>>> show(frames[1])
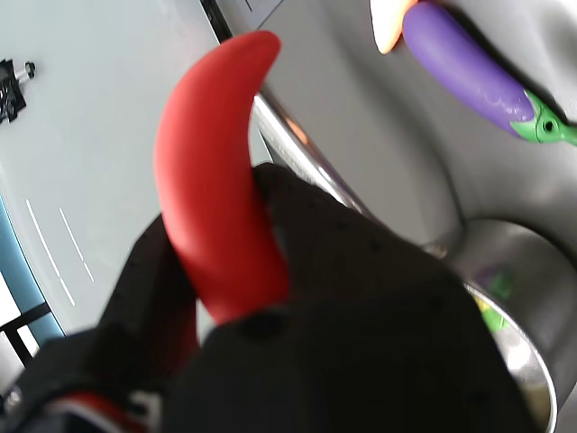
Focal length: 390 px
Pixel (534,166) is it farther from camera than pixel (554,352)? Yep.
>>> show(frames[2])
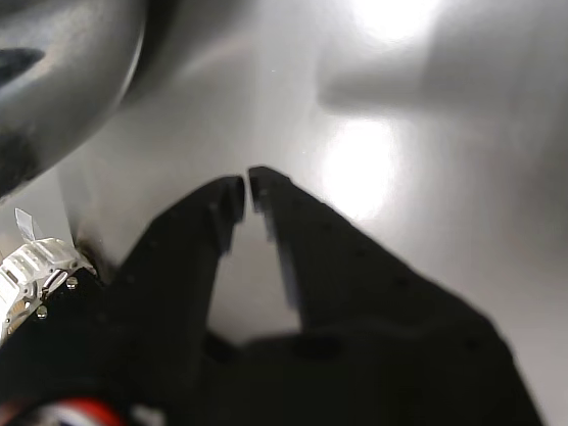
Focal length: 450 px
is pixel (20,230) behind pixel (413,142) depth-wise Yep.
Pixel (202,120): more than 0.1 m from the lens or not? Yep.
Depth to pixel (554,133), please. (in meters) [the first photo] 0.178 m.
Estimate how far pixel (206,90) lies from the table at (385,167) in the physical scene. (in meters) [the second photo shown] 0.071 m.
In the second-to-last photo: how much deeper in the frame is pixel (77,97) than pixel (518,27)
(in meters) 0.297 m.
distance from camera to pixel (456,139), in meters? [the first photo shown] 0.267 m.
